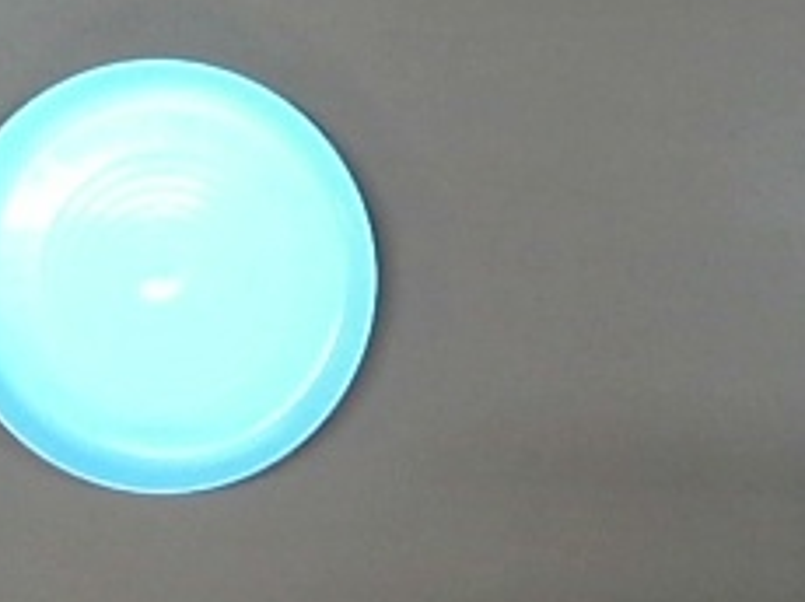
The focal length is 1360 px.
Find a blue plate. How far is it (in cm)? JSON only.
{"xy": [159, 278], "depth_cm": 59.5}
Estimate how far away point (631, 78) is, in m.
0.591
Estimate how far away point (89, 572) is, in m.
0.614
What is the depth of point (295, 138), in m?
0.581
